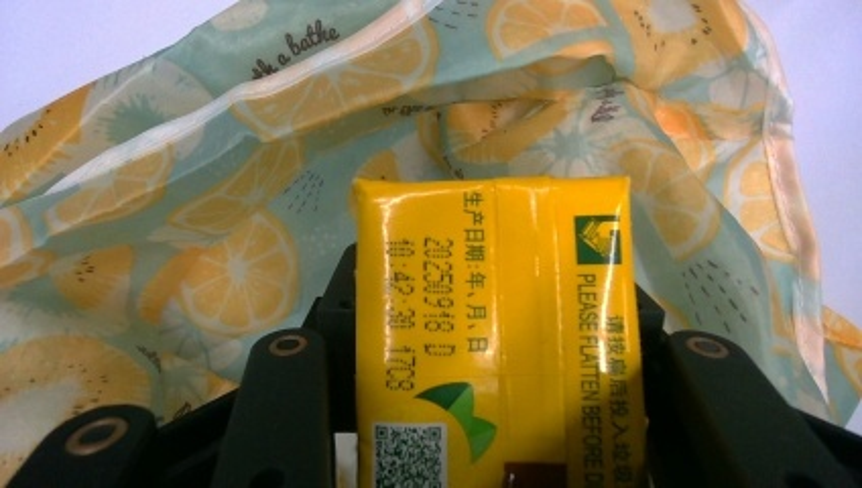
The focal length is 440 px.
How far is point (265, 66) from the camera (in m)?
0.114
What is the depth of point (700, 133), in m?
0.147
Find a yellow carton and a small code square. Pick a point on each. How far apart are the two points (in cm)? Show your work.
Yellow carton: at (501, 389), depth ~ 6.7 cm
Small code square: at (407, 442), depth ~ 6.7 cm
Offset in the image plane ~ 1.6 cm
Depth offset = 6.7 - 6.7 = 0.0 cm
Straight-line distance = sqrt(offset in the image plane**2 + depth offset**2) = sqrt(1.6**2 + 0.0**2) = 1.6 cm
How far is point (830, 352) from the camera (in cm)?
14.4
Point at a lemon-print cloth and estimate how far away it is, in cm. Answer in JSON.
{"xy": [177, 173], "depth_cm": 10.3}
